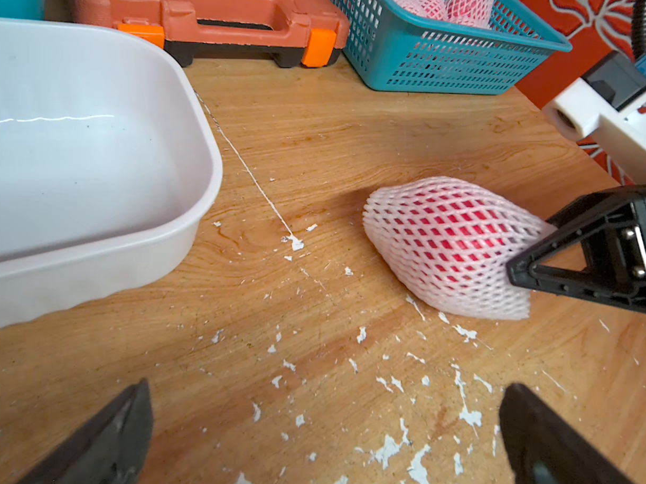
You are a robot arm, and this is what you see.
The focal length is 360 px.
side offset from the gripper to the shallow white plastic tub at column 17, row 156	left 0.197 m
the shallow white plastic tub ahead of fingertips along the tool axis	0.150 m
